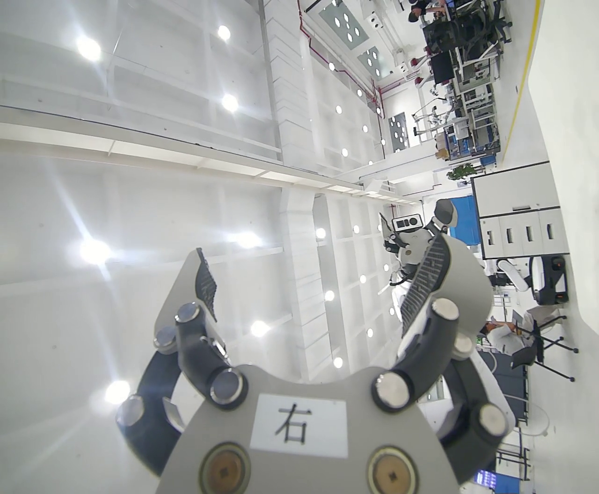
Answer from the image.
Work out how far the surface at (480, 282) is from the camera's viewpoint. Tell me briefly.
Roughly 9 centimetres.
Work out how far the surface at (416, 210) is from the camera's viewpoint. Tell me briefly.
Roughly 692 centimetres.
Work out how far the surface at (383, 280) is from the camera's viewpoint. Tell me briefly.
Roughly 709 centimetres.
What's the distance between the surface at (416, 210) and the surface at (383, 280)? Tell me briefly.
~242 centimetres
